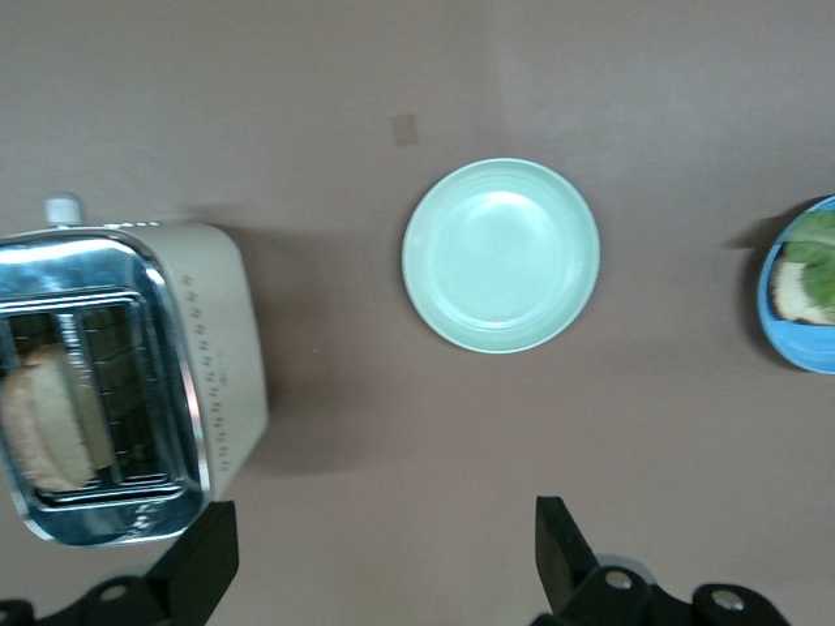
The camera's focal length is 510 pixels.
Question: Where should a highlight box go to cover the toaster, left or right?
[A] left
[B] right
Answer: A

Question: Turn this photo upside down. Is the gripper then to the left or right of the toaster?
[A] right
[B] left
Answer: B

